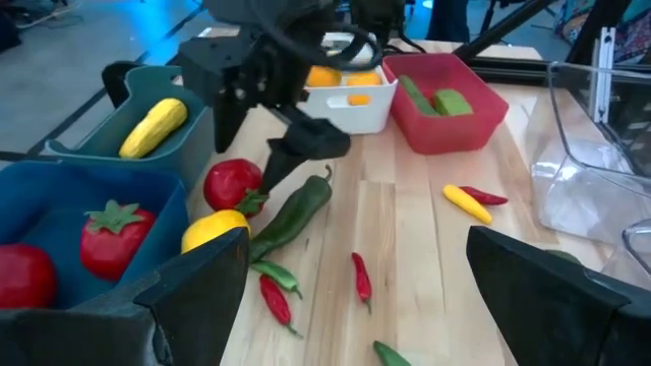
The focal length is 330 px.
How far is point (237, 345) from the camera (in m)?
0.28
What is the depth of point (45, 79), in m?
2.39
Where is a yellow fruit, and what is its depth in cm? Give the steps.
Pixel: (214, 225)
Edges: (183, 236), (246, 220)
Span in the image = √((246 − 183)² + (236 − 220)²) = 65 px
Actual span ≈ 5.9 cm
Depth = focal length × actual span / span in the image = 330 × 5.9 / 65 = 30.0 cm
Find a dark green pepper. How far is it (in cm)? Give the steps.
Pixel: (308, 198)
Edges: (281, 206), (305, 226)
Span in the image = √((305 − 281)² + (226 − 206)²) = 31 px
Actual span ≈ 3.2 cm
Depth = focal length × actual span / span in the image = 330 × 3.2 / 31 = 34.1 cm
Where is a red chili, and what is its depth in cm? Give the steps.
Pixel: (272, 294)
Edges: (262, 275), (292, 334)
Span in the image = √((292 − 262)² + (334 − 275)²) = 66 px
Actual span ≈ 6.1 cm
Depth = focal length × actual span / span in the image = 330 × 6.1 / 66 = 30.5 cm
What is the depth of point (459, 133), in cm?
43.6
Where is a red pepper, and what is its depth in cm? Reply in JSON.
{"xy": [364, 290], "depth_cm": 30.1}
